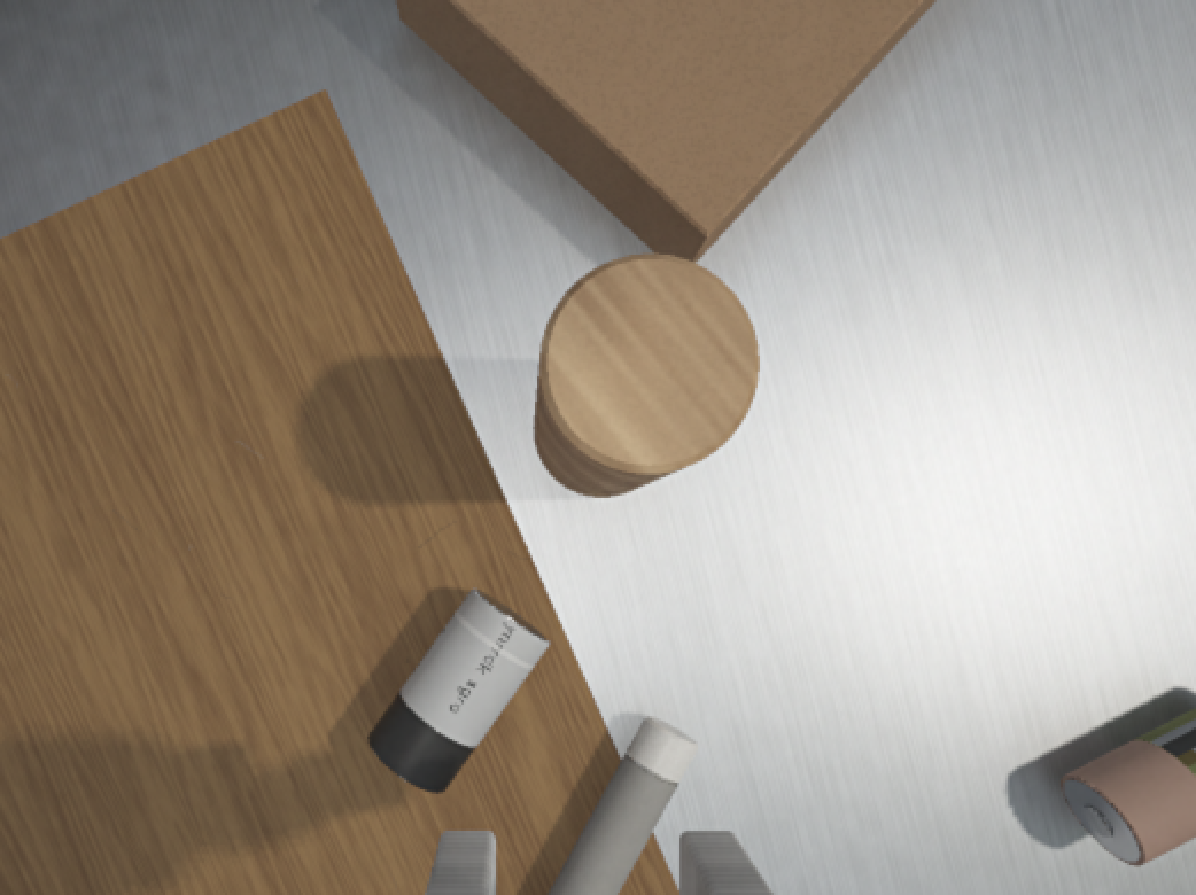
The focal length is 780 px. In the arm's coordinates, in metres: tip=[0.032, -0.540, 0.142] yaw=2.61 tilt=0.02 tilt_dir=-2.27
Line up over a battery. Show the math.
Battery: at (455, 691)
Going straight down, the gripper lands at: (561, 741)
Offset right in the image ~ -0.028 m
Offset up in the image ~ 0.020 m
Image right, in the arm's axes = (cos(yaw), sin(yaw)) = (cos(2.61), sin(2.61)) = (-0.862, 0.507)
Image up, in the arm's axes = (-sin(yaw), cos(yaw)) = (-0.507, -0.862)
Move = offset right * image right + offset up * image up = -0.028 * (-0.862, 0.507) + 0.020 * (-0.507, -0.862) = (0.014, -0.031) m
New position = tip + move = (0.032, -0.540) + (0.014, -0.031) = (0.046, -0.571) m
Distance to move = sqrt(0.014**2 + (-0.031)**2) = 0.034 m
Lined up before the move (within 0.02 m)? 0.034 >= 0.02, so no
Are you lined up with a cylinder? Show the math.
Cylinder: at (641, 375)
Going straight down, the gripper lands at: (561, 741)
Offset right in the image ~ 0.011 m
Offset up in the image ~ 0.088 m
Image right, in the arm's axes = (cos(yaw), sin(yaw)) = (cos(2.61), sin(2.61)) = (-0.862, 0.507)
Image up, in the arm's axes = (-sin(yaw), cos(yaw)) = (-0.507, -0.862)
Move = offset right * image right + offset up * image up = 0.011 * (-0.862, 0.507) + 0.088 * (-0.507, -0.862) = (-0.054, -0.070) m
New position = tip + move = (0.032, -0.540) + (-0.054, -0.070) = (-0.022, -0.610) m
Distance to move = sqrt((-0.054)**2 + (-0.070)**2) = 0.088 m
Lined up (within 0.02 m)? 0.088 >= 0.02, so no
